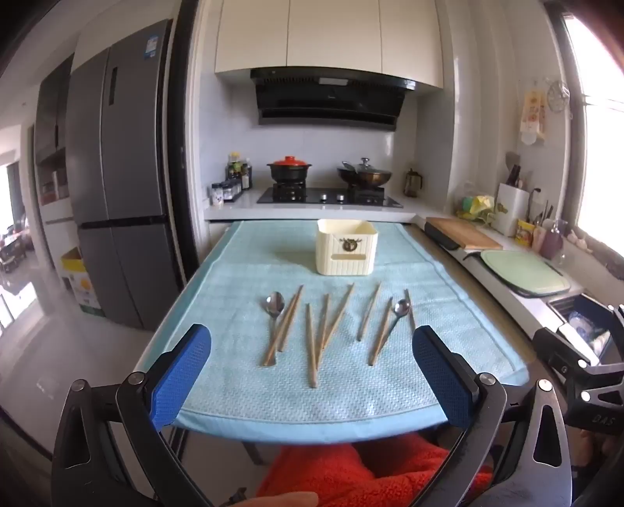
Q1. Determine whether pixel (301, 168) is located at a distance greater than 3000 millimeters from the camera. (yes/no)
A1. No

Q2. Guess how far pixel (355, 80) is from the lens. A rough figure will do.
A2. 100 centimeters

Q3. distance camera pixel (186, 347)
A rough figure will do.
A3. 8 centimeters

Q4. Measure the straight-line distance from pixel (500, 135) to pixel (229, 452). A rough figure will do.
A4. 196 centimeters

